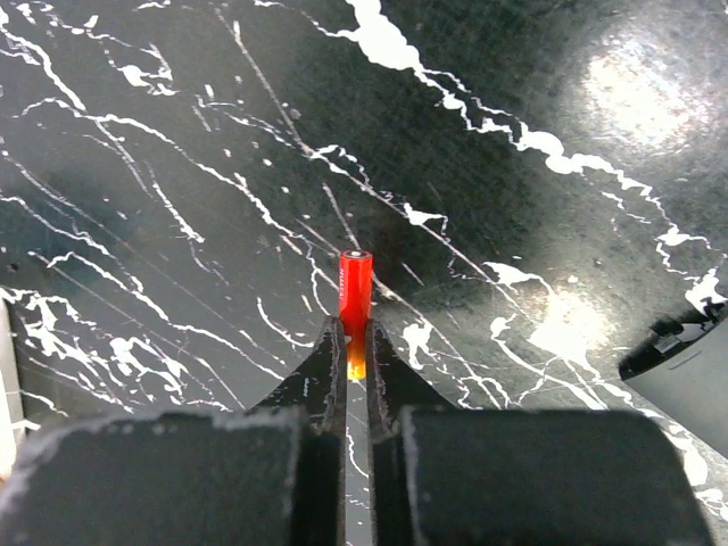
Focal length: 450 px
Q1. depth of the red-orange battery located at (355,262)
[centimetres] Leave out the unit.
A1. 13.6

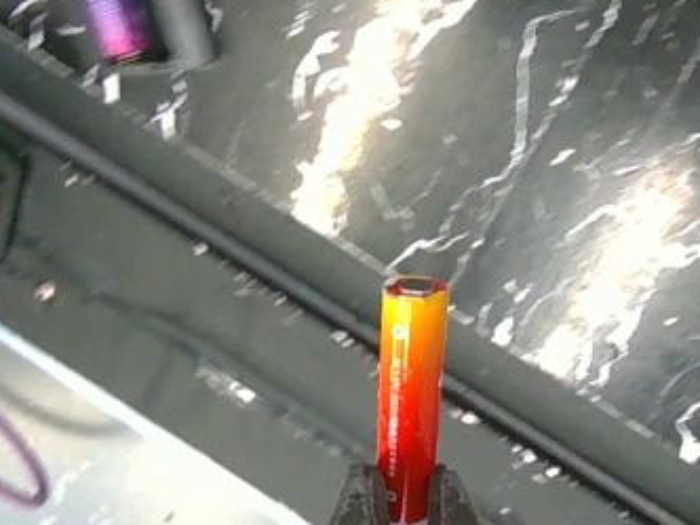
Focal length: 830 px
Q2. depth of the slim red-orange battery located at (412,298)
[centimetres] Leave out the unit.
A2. 12.4

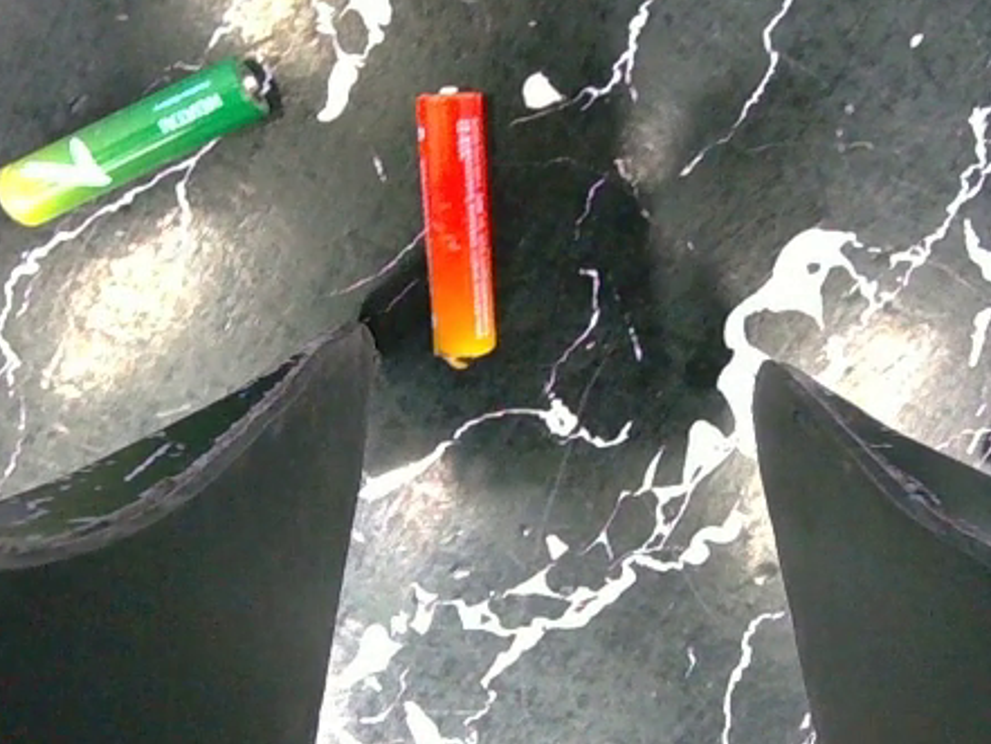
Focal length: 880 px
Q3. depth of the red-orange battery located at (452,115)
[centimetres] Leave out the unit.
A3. 13.7

